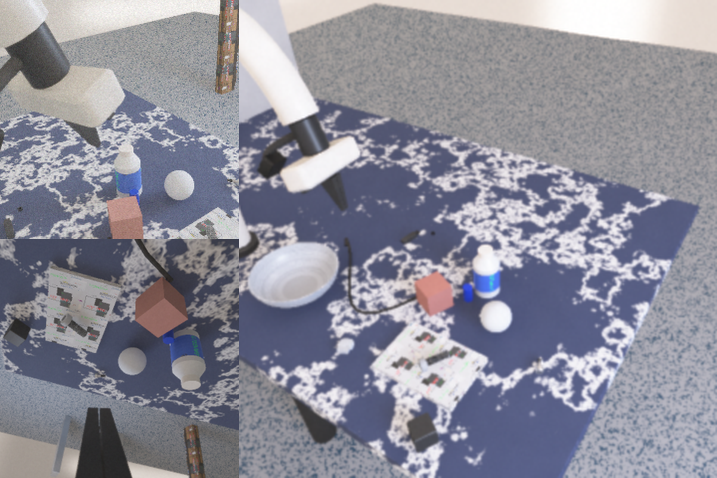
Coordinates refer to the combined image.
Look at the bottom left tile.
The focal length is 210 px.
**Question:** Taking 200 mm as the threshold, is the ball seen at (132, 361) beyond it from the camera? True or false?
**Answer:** True.

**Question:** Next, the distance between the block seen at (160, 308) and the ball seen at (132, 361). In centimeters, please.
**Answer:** 14.1

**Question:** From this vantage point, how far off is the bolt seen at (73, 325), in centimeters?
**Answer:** 40.6

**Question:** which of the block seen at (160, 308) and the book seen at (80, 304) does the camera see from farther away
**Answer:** book

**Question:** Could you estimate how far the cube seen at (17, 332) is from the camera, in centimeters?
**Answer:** 41.8

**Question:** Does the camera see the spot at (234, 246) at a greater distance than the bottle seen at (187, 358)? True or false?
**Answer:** False.

